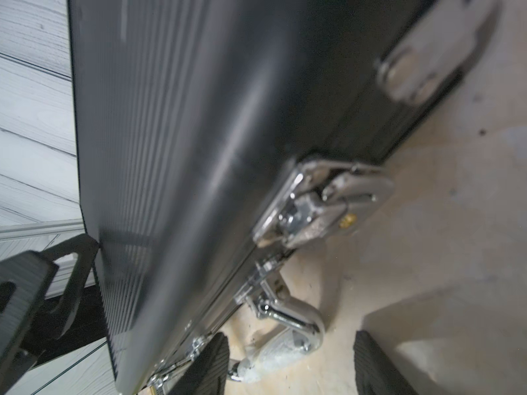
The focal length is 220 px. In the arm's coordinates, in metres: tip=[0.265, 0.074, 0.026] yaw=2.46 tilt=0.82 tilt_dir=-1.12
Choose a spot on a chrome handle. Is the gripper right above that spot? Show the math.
Chrome handle: at (288, 321)
Spot straight below the gripper: (302, 329)
Error right in the picture: about -0.001 m
Error up in the picture: about 0.007 m
Picture right, in the arm's axes = (cos(yaw), sin(yaw)) = (cos(2.46), sin(2.46)) = (-0.777, 0.630)
Picture up, in the arm's axes = (-sin(yaw), cos(yaw)) = (-0.630, -0.777)
Move = error right * picture right + error up * picture up = -0.001 * (-0.777, 0.630) + 0.007 * (-0.630, -0.777) = (-0.004, -0.006) m
New position = tip + move = (0.265, 0.074) + (-0.004, -0.006) = (0.261, 0.068) m
Length of the move = sqrt((-0.004)^2 + (-0.006)^2) = 0.007 m
Lined up (within 0.02 m)? 0.007 < 0.02, so yes
